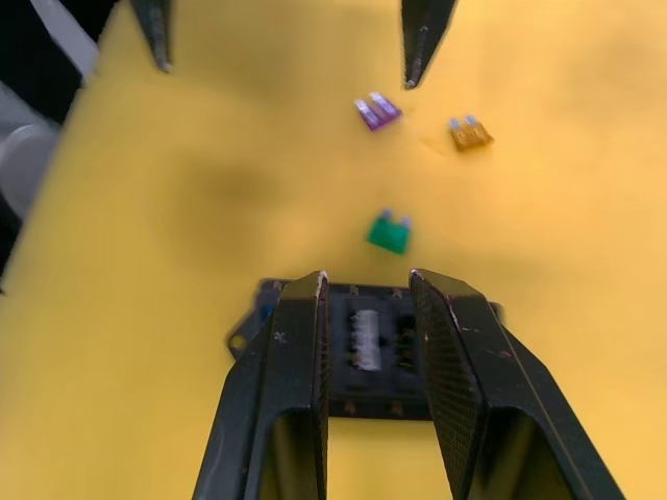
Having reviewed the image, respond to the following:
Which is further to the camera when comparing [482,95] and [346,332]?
[482,95]

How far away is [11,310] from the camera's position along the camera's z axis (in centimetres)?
16.0

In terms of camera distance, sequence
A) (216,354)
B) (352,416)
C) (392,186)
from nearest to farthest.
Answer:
(352,416) < (216,354) < (392,186)

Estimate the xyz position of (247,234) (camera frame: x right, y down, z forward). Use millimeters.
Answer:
(-38, -5, 178)

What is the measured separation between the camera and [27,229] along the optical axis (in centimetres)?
17.2

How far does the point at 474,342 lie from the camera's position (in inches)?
2.63

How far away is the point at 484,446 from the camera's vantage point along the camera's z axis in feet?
0.204

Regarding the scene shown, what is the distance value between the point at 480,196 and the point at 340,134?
0.244ft

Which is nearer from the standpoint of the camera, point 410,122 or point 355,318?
point 355,318

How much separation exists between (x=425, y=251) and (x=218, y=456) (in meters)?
0.144

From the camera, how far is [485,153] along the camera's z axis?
0.675 ft

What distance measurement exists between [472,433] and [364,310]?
0.082 m

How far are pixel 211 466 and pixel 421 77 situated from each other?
0.111 meters

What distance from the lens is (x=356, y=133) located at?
201mm

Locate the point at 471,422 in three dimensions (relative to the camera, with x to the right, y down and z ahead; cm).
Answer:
(2.1, 2.7, 6.2)

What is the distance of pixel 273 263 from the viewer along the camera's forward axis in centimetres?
17.6

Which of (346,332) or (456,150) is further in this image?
(456,150)

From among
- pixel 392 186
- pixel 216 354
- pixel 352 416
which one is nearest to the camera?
pixel 352 416

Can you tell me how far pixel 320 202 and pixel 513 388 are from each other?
0.449 ft

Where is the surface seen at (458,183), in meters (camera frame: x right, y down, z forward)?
(0.059, -0.030, 0.198)

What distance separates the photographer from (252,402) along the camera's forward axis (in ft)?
0.199

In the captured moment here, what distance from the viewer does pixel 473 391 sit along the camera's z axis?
6.1 centimetres
